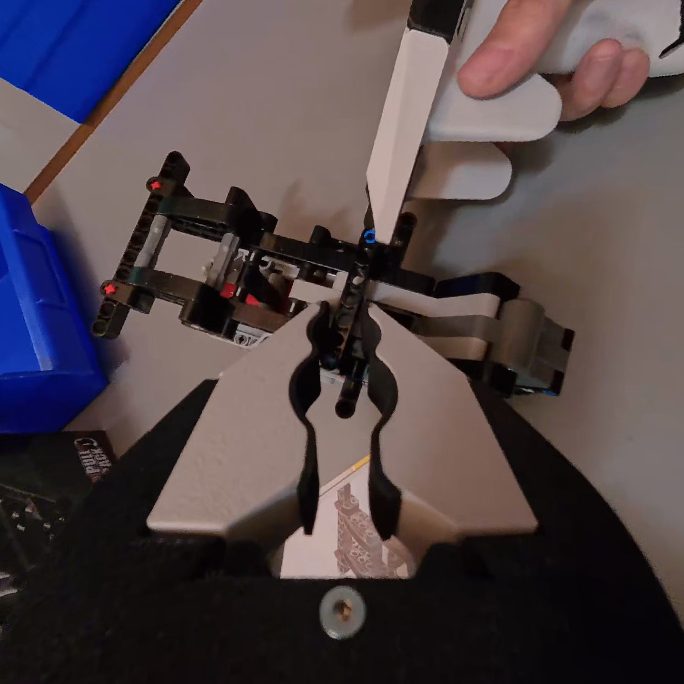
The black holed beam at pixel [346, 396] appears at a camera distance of 15 centimeters.
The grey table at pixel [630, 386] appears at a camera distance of 17 centimeters.
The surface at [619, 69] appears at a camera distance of 15 centimeters.
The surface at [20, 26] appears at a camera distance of 30 centimeters.
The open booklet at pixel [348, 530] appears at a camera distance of 21 centimeters.
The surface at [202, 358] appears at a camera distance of 27 centimeters.
